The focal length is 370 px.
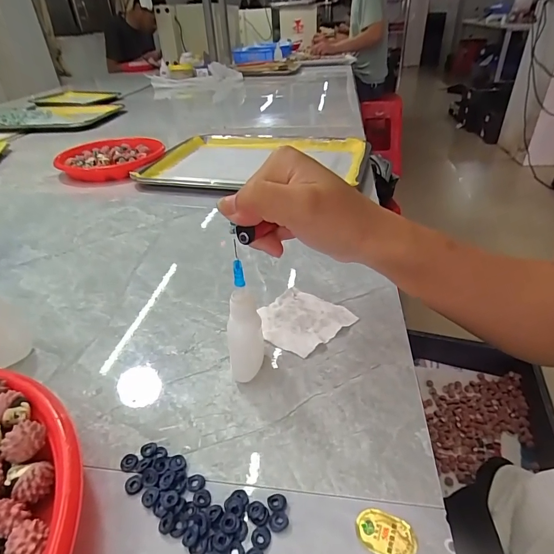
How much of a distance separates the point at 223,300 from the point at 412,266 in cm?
16.4

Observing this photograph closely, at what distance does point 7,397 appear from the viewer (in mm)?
207

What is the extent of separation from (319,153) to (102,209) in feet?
1.240

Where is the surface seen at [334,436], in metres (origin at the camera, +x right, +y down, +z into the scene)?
(0.034, 0.094, 0.218)

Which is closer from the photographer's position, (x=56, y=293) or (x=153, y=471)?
(x=153, y=471)

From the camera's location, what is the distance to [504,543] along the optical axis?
0.944ft

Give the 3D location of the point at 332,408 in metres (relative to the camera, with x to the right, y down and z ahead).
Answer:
(0.035, 0.083, 0.234)

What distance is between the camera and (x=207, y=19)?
1570 millimetres

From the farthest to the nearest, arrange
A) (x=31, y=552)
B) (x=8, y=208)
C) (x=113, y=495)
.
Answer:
1. (x=8, y=208)
2. (x=113, y=495)
3. (x=31, y=552)

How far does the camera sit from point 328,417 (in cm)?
22.9

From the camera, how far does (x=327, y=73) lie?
5.996 feet

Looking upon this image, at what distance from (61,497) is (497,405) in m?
1.261

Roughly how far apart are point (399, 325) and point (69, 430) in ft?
0.759

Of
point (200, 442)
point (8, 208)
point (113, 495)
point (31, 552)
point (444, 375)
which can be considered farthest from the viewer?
point (444, 375)

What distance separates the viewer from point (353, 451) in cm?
21.0

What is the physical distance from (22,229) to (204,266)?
25.9 cm

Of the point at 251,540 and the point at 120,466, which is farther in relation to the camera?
the point at 120,466

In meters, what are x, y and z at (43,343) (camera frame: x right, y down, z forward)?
(-0.184, 0.052, 0.293)

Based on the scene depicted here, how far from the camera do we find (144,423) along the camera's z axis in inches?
9.06

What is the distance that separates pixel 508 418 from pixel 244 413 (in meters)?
1.156

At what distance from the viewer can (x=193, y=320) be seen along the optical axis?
0.309 meters

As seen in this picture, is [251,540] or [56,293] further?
[56,293]

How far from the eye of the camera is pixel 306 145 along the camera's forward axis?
27.54 inches
